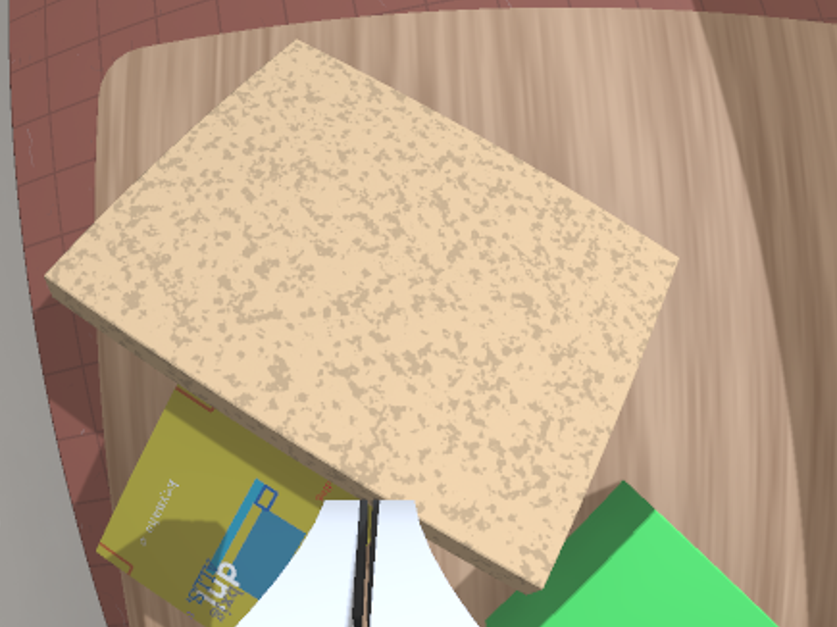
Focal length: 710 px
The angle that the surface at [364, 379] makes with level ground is 33 degrees.
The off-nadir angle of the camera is 4 degrees.
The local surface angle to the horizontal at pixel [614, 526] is 90 degrees.
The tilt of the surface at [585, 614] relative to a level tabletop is 0 degrees.
